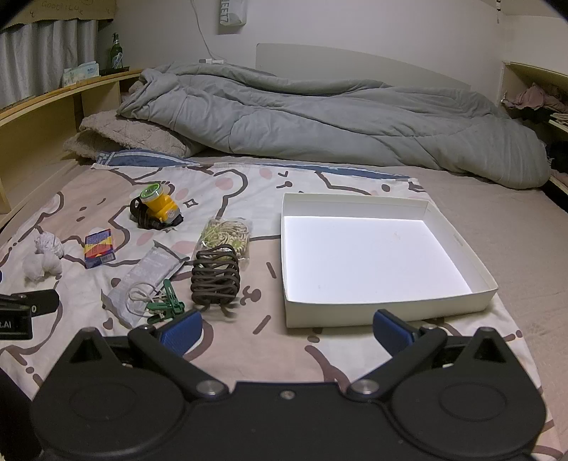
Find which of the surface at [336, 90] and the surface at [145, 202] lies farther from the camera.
the surface at [336, 90]
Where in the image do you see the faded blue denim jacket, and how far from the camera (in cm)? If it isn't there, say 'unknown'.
unknown
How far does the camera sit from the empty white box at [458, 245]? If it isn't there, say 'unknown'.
about 40.8 cm
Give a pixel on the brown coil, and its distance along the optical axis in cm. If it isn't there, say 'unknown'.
[215, 278], 31.8 cm
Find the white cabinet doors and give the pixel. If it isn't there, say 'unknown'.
unknown
